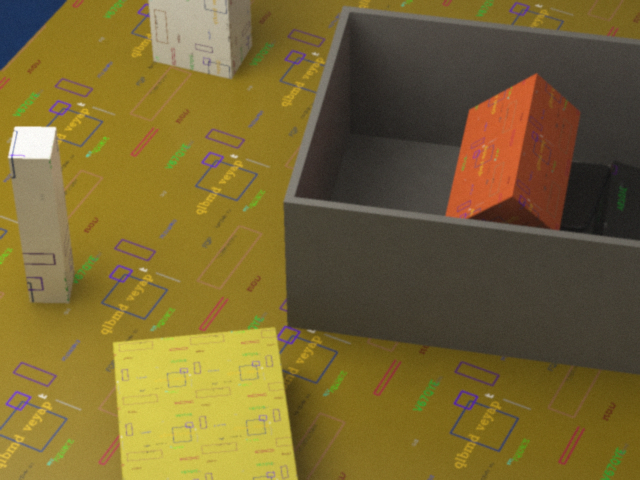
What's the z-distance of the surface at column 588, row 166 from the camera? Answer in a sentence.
It's 2.24 m away.
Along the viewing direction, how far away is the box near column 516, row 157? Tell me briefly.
Approximately 2.07 m.
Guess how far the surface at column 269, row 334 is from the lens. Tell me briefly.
Somewhere near 2.07 m.
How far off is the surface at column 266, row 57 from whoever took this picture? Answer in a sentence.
It's 2.46 m away.
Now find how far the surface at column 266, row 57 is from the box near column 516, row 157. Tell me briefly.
Best guess: 0.47 m.
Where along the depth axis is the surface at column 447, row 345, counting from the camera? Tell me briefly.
2.13 m.
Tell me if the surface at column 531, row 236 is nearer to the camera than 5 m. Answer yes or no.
yes
